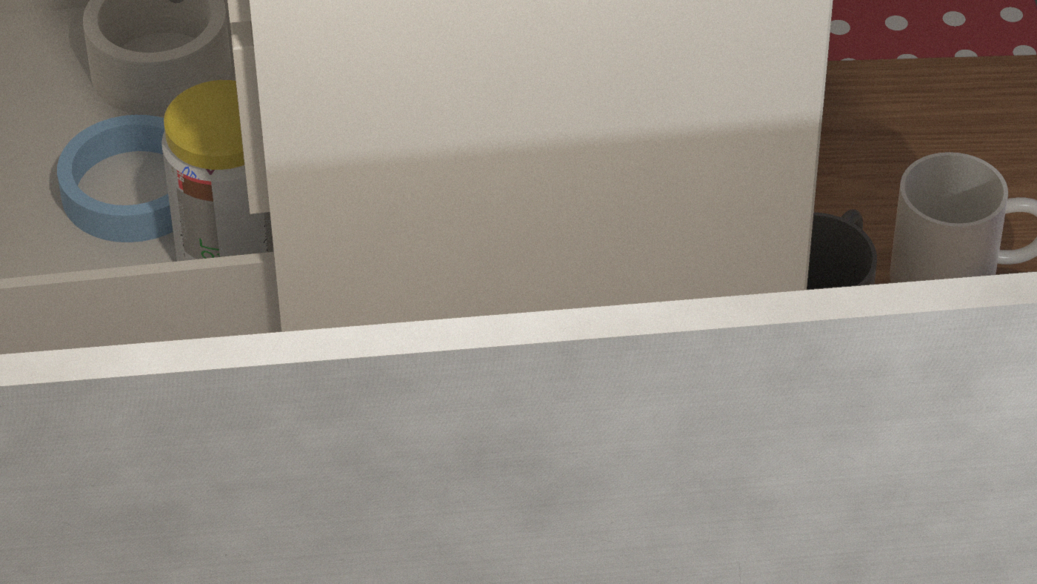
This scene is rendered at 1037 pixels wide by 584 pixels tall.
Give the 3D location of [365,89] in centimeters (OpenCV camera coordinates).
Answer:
(-8.3, -11.0, 157.8)

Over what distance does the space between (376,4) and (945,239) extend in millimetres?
580

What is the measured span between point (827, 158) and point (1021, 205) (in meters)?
0.19

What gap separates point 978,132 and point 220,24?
0.59m

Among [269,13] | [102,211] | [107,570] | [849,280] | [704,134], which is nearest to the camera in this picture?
[107,570]

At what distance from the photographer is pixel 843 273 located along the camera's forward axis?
199.8 cm

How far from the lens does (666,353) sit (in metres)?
1.36

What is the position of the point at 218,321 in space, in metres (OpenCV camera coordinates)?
(-0.179, 0.017, 1.725)

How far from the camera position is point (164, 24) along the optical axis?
6.522 feet

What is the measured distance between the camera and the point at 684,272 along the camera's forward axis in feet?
5.62

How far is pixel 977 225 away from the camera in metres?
1.96

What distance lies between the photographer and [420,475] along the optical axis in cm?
140.0

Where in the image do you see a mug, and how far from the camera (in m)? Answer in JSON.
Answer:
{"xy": [953, 220], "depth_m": 2.053}

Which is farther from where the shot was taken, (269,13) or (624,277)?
(624,277)

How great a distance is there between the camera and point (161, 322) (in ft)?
5.64

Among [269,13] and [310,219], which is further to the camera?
[310,219]

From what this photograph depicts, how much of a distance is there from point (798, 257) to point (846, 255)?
10.73 inches

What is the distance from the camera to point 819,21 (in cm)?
158.7
